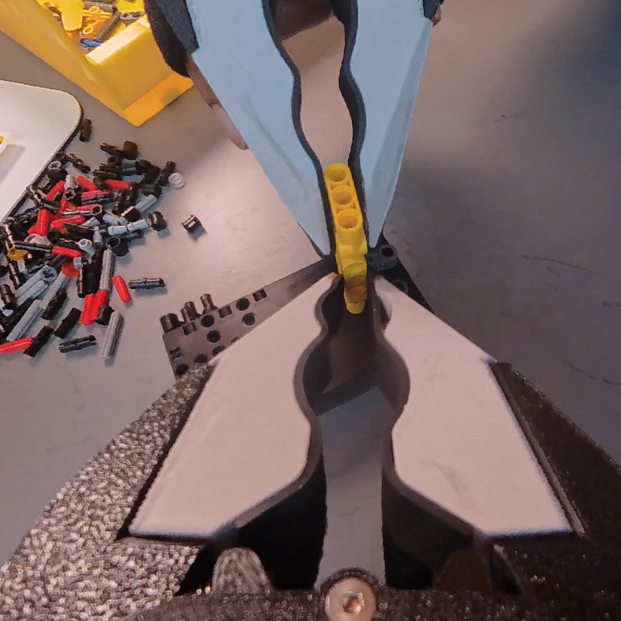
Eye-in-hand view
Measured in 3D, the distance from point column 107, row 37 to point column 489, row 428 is 37.9 cm.
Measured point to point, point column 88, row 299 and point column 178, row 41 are 13.5 cm apart.
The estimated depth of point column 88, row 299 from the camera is 23.6 cm.
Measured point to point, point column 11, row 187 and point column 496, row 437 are 30.8 cm apart.
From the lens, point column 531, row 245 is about 20.3 cm away.
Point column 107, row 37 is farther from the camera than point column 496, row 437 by 26.5 cm.
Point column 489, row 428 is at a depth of 7.6 cm.
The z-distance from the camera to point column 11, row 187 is 28.5 cm.
